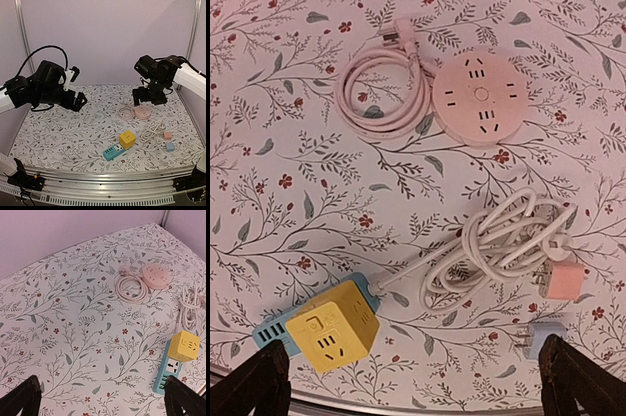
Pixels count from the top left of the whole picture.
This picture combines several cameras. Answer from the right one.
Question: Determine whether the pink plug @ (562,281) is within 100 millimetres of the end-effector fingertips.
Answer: No

